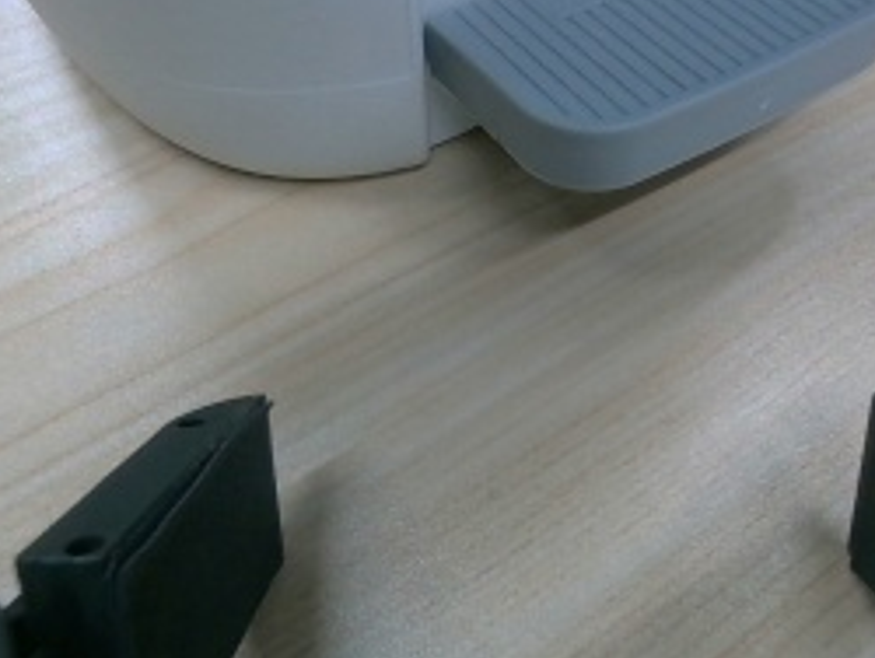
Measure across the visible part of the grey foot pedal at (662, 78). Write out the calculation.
True size: about 6.3 cm
Edges: (439, 78), (845, 78)
Size in pixels = 845 - 439 = 406 px
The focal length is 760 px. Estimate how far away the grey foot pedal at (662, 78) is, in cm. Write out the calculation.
Depth = focal length * true size / size in pixels = 760 * 6.3 / 406 = 11.8 cm
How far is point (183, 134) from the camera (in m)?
0.132
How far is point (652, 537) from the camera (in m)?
0.108
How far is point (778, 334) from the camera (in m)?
0.125
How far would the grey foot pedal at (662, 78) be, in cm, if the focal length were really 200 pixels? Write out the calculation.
Depth = focal length * true size / size in pixels = 200 * 6.3 / 406 = 3.1 cm
